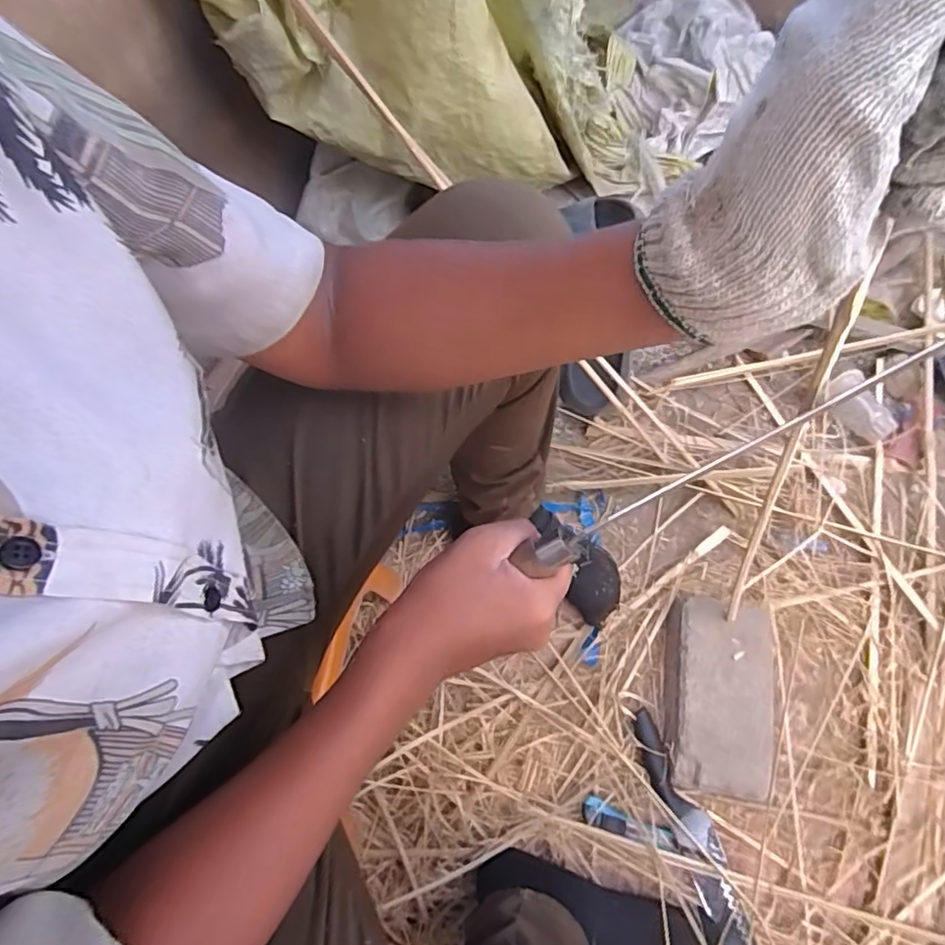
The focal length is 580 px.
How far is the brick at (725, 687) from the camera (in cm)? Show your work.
Endpoints: (715, 600), (712, 796)
Actual size ≈ 22.8 cm
Size in the image = sqrt((715 - 712)^2 + (796 - 600)^2) = 196 px
Depth = focal length * actual size / size in the image = 580 * 22.8 / 196 = 67.5 cm
